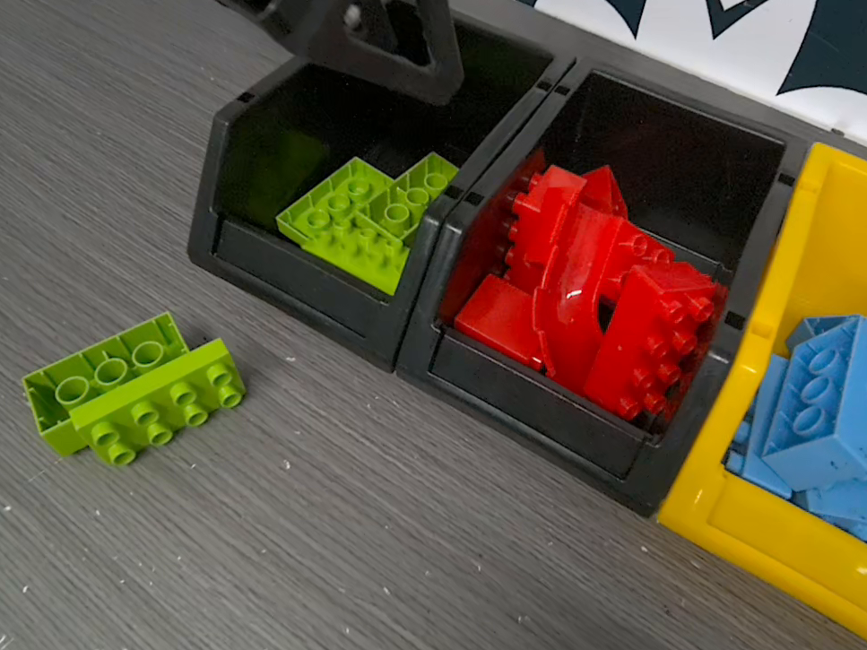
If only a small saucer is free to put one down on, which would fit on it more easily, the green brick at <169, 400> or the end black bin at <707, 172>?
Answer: the green brick
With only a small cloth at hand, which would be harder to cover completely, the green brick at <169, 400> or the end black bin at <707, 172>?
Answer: the end black bin
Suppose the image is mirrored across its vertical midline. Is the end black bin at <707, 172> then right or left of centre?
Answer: left
